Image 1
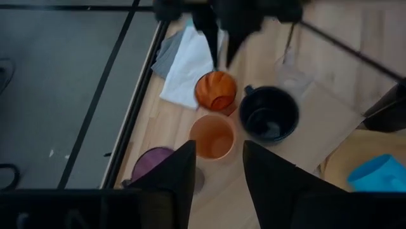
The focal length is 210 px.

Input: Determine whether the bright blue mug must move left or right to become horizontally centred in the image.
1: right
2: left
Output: 2
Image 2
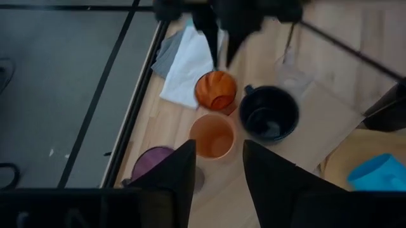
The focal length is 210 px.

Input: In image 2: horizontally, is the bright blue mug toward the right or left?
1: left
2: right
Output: 2
